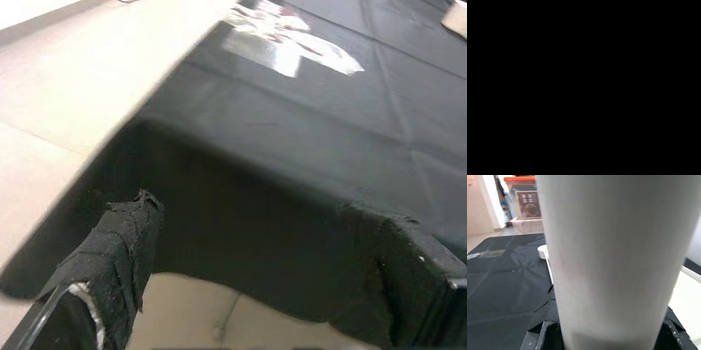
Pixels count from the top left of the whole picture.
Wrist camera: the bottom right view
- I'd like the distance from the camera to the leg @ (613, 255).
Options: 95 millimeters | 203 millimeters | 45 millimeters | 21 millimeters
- 45 millimeters
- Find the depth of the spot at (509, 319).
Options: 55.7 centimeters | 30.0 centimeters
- 30.0 centimeters
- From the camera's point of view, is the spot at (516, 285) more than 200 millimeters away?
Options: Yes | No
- Yes
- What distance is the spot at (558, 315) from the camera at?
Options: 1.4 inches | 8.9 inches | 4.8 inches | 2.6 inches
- 2.6 inches
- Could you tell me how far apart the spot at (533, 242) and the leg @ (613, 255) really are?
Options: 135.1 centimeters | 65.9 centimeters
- 65.9 centimeters
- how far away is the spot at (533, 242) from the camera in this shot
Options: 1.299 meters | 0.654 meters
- 0.654 meters
